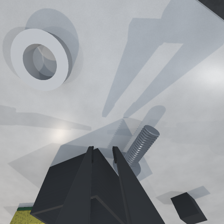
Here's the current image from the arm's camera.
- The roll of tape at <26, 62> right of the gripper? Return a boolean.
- False
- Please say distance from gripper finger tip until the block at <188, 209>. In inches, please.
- Around 9 in to the block at <188, 209>.
